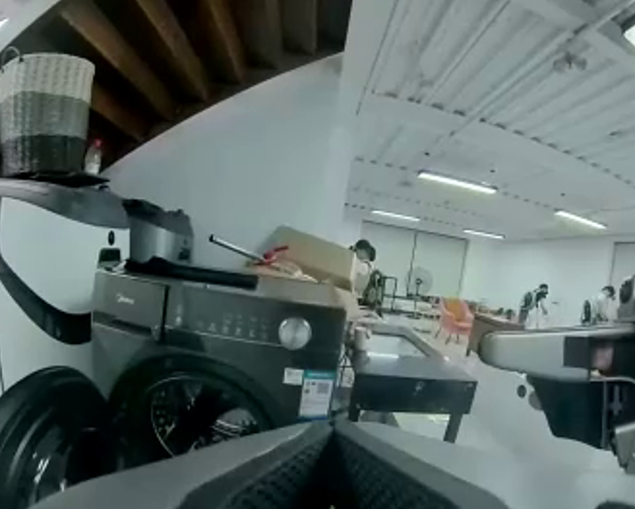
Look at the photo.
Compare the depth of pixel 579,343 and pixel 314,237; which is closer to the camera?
pixel 579,343
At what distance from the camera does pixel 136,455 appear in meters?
0.62
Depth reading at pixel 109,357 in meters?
0.59
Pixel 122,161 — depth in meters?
1.89
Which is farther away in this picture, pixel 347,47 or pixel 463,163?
pixel 463,163
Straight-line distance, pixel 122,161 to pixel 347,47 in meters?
1.75
